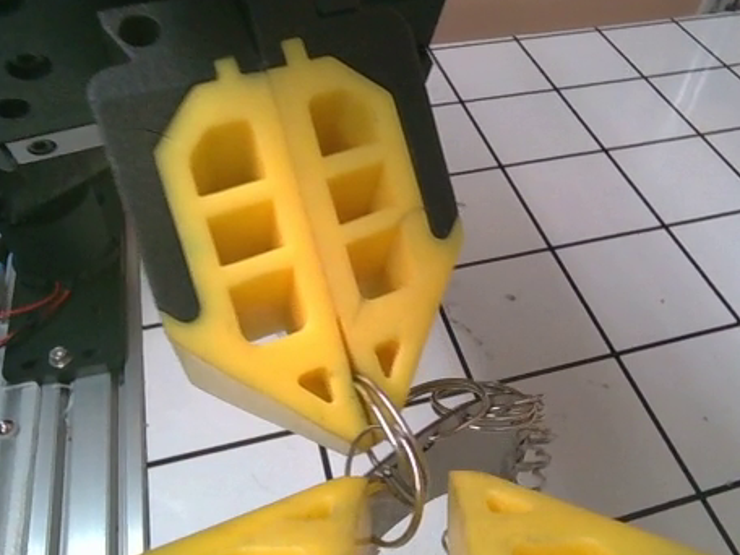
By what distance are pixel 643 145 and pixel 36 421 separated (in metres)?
0.522

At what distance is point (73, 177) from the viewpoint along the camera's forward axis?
381 mm

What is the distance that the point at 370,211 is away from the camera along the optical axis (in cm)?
11.4

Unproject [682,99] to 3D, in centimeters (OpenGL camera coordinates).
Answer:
(31.0, 17.6, -61.8)

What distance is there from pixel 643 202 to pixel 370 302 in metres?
0.476

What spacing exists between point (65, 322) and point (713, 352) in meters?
0.427

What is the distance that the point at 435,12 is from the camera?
14.5cm

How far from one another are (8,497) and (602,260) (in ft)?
1.348

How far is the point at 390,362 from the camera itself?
0.107 meters

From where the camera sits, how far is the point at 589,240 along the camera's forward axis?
487 mm

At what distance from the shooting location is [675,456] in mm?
371

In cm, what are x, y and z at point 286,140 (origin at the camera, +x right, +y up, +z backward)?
(-1.3, 2.1, -10.1)

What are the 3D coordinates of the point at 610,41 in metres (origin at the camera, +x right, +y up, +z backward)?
(0.266, 0.260, -0.691)

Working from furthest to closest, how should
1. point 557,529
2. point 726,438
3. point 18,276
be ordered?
point 18,276
point 726,438
point 557,529

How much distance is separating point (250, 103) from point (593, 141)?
20.81 inches

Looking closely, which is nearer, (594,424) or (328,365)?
(328,365)

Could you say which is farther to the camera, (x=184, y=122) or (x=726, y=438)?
(x=726, y=438)

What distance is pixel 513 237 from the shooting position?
488 millimetres

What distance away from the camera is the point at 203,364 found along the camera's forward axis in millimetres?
98

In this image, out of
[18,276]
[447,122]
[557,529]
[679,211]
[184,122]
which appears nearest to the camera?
[557,529]

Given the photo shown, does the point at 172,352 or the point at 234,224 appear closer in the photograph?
the point at 234,224

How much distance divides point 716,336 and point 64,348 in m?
0.427

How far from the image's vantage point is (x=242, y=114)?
3.90 inches
